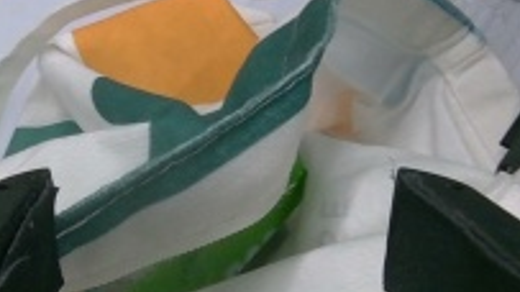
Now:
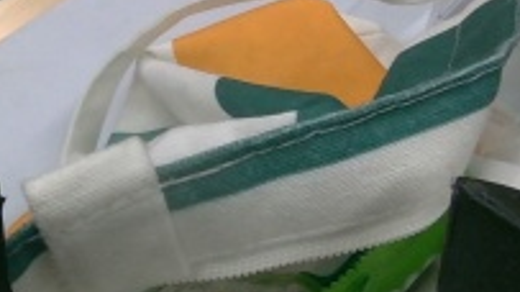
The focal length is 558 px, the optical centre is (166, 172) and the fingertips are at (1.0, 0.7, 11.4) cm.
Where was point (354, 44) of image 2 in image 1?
[245, 35]
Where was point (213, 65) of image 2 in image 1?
[101, 61]
